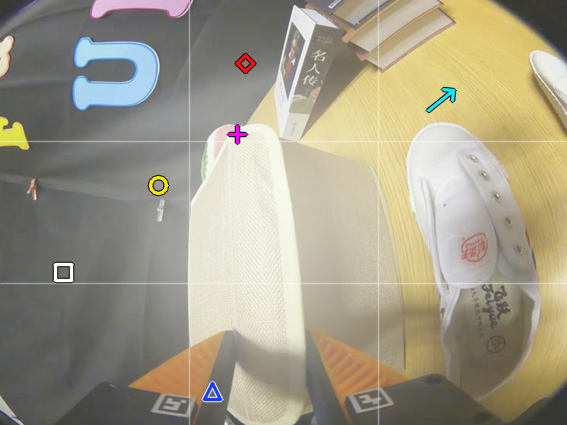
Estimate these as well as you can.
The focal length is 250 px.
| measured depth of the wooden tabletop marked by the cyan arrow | 19.6 cm |
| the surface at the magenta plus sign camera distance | 20.3 cm |
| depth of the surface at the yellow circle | 107.3 cm |
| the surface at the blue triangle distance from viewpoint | 7.3 cm |
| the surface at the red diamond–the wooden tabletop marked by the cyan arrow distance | 60.4 cm |
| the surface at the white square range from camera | 76.0 cm |
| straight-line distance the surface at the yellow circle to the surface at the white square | 65.7 cm |
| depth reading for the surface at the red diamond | 60.4 cm |
